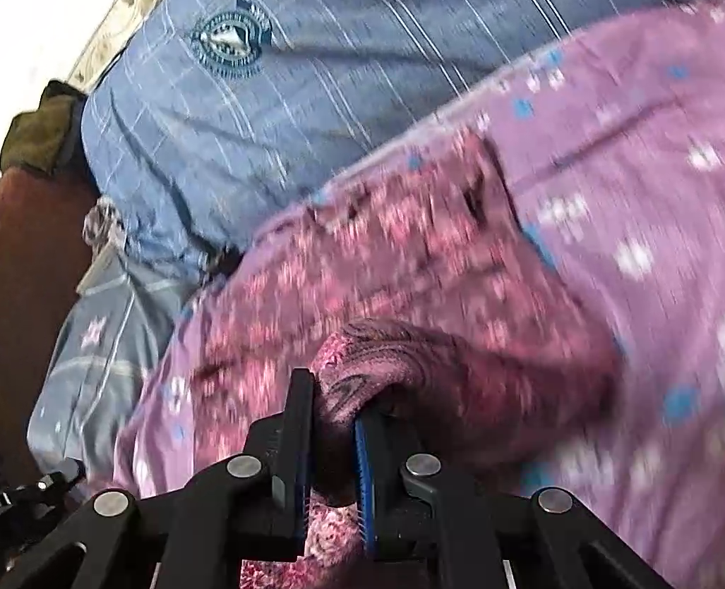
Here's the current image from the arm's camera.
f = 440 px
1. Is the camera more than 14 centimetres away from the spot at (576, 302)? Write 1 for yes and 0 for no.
1
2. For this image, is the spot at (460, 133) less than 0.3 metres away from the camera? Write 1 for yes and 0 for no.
0
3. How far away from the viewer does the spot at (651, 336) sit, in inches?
approximately 9 inches
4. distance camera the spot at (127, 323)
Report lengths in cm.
approximately 74 centimetres
